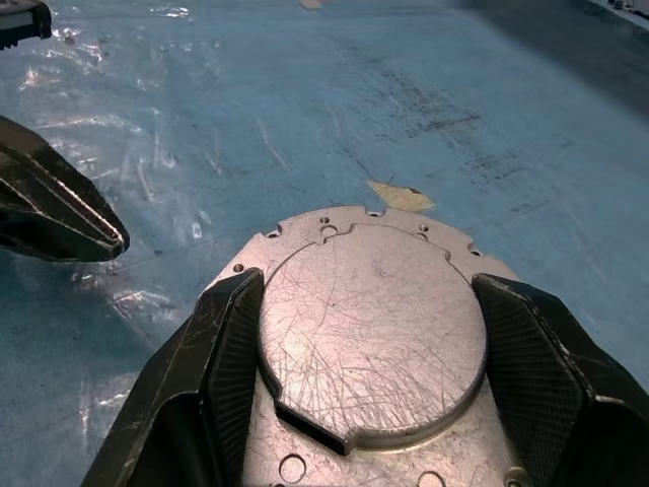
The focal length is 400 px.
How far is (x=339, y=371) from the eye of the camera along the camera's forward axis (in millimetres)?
85

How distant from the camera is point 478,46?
36.6 centimetres

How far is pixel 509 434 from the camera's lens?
81 millimetres

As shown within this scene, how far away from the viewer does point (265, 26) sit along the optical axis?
30.3cm

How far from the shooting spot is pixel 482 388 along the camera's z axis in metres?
0.088

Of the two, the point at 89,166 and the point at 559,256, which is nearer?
the point at 89,166

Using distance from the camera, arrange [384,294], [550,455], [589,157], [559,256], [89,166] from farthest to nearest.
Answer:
1. [589,157]
2. [559,256]
3. [89,166]
4. [384,294]
5. [550,455]

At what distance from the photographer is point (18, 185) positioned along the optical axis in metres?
0.098

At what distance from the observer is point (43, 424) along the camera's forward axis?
10.9cm

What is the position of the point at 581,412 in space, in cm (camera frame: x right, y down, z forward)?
(4.1, 2.6, 6.1)

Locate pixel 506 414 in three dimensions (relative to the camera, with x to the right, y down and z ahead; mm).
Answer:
(39, 36, 83)

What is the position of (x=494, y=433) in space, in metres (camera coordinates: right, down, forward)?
(0.036, 0.039, 0.081)

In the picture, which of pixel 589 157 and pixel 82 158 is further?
pixel 589 157

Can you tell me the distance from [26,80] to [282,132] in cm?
13.4

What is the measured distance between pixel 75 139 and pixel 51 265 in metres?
0.072

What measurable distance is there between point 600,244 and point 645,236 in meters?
0.036

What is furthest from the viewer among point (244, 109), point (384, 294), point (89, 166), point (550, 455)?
point (244, 109)

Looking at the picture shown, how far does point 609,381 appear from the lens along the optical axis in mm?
62

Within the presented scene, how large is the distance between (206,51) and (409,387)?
10.03 inches

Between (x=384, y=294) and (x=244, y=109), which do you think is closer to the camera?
(x=384, y=294)

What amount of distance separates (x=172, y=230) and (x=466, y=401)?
0.408 feet

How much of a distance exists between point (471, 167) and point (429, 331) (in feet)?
0.544

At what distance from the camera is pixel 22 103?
0.625ft
